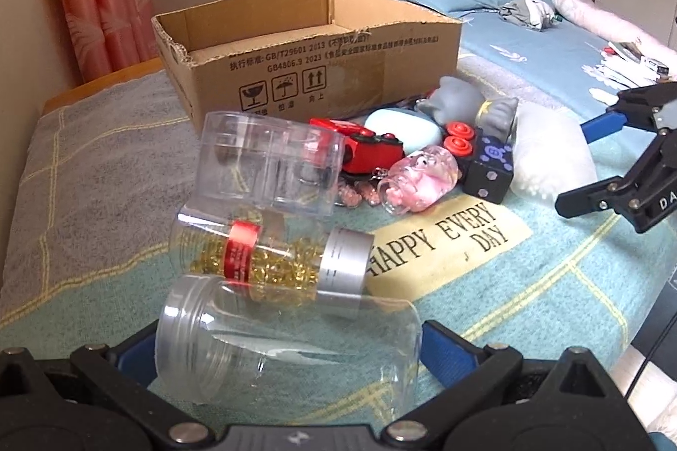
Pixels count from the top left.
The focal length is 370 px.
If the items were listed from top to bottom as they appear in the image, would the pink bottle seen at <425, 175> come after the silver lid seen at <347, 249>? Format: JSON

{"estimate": "no"}

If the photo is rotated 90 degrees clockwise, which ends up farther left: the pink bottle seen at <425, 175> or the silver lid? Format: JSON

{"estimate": "the silver lid"}

